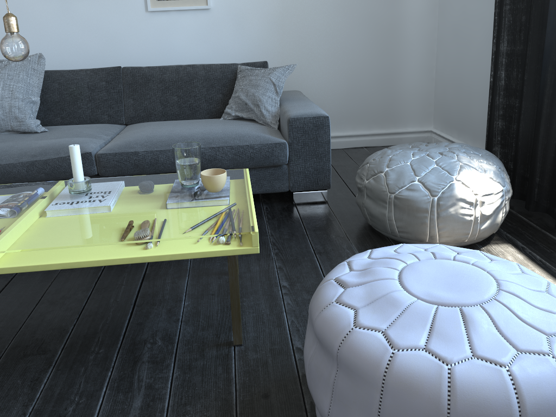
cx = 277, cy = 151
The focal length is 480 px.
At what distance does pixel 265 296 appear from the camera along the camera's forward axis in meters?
1.70

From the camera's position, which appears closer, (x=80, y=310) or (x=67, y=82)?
(x=80, y=310)

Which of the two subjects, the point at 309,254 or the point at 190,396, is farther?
the point at 309,254

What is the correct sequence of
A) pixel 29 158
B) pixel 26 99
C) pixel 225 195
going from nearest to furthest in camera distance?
pixel 29 158, pixel 26 99, pixel 225 195

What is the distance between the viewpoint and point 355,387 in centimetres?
89

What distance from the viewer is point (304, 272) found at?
6.09 ft

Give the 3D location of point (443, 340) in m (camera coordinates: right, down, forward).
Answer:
(0.30, 0.35, 0.88)

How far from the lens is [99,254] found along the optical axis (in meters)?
1.28

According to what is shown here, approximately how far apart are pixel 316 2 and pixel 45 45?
6.29 ft

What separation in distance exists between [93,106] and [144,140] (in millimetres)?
762

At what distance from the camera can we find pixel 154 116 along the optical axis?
3.06 meters

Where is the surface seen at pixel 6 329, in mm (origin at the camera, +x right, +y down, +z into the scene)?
(-888, 584, 1566)

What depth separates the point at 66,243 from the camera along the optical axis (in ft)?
31.7

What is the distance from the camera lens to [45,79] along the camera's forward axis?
118 inches

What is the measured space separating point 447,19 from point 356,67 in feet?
2.33

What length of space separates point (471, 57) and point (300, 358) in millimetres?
2405

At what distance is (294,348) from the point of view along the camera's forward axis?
1.42 metres

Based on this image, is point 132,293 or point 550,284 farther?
point 132,293

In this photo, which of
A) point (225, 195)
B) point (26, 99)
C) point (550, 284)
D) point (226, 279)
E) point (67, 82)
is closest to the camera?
point (550, 284)

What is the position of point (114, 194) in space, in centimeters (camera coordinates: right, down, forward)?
(-356, 94, 1043)

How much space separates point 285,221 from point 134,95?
137 centimetres

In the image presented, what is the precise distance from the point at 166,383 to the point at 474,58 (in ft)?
8.68

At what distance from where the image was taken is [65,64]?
3.35 meters
